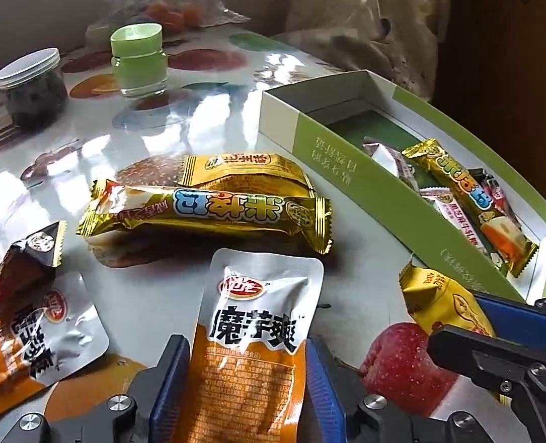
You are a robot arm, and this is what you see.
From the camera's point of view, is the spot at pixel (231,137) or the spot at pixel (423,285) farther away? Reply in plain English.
Given the spot at pixel (423,285) and the spot at pixel (231,137), the farther one from the lens is the spot at pixel (231,137).
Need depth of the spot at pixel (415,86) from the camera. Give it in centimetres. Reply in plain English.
The spot at pixel (415,86) is at a depth of 59.0 centimeters.
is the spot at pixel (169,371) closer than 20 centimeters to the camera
yes
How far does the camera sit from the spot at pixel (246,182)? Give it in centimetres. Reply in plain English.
The spot at pixel (246,182) lies at roughly 17.3 centimeters from the camera.
